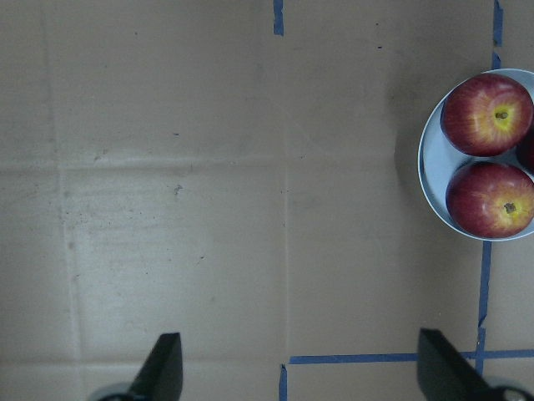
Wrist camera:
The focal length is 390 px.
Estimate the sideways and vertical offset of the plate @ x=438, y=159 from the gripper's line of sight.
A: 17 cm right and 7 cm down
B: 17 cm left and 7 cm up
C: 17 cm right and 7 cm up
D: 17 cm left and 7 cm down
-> C
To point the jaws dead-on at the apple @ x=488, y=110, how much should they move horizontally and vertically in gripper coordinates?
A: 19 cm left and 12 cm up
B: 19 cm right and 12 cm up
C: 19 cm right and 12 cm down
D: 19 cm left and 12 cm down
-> B
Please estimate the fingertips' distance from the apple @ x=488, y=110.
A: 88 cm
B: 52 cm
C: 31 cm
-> C
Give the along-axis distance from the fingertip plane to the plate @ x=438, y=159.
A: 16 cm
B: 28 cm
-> B
